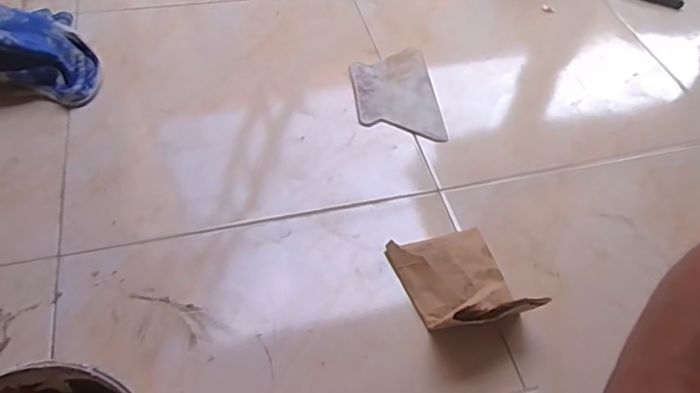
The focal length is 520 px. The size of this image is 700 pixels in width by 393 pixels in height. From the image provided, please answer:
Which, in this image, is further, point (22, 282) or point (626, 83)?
point (626, 83)

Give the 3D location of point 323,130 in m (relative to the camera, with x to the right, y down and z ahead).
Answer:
(-0.039, -0.099, 0.770)

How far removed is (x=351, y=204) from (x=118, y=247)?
0.298m

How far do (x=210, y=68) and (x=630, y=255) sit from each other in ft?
2.225

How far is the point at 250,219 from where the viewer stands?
26.58 inches

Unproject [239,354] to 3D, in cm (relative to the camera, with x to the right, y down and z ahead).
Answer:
(-12.2, 17.5, 56.9)

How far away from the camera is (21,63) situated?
0.725 meters

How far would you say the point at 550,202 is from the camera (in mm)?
719

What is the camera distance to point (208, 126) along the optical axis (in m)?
0.755

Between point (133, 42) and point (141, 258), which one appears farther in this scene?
point (133, 42)

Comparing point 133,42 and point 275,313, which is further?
point 133,42

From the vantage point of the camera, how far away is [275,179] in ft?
2.330

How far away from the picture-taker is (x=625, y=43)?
94.3 cm

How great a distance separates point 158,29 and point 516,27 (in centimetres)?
63.0

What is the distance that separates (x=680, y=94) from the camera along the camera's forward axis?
864 millimetres

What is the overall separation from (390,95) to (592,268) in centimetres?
38.8

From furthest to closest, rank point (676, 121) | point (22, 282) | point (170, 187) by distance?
point (676, 121), point (170, 187), point (22, 282)

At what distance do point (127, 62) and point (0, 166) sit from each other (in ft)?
0.802

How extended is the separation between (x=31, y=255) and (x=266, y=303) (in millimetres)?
284

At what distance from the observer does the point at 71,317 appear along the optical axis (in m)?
0.572

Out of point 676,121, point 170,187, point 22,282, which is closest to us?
point 22,282

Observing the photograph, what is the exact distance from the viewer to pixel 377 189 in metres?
0.716

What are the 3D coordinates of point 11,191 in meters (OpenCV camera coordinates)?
(-0.435, -0.007, 0.663)
